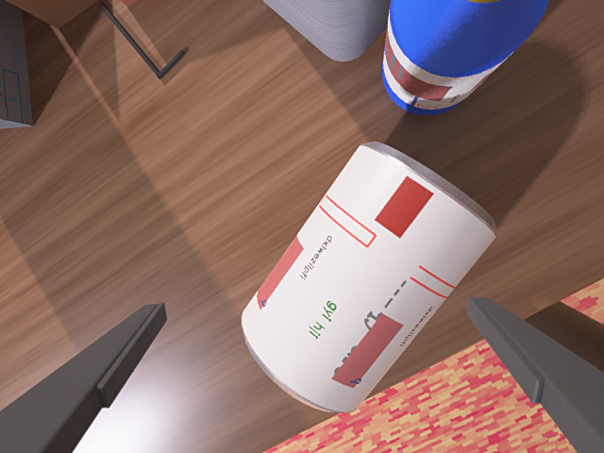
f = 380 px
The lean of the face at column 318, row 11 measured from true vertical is 0 degrees.
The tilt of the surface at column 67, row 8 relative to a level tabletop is 90 degrees.
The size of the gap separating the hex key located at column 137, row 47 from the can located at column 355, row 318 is 5.0 inches.
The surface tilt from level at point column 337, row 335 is 4 degrees.
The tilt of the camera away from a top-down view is 11 degrees.
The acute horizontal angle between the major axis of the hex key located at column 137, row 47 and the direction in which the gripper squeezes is 51 degrees.
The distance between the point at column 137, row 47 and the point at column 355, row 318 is 8.2 inches.
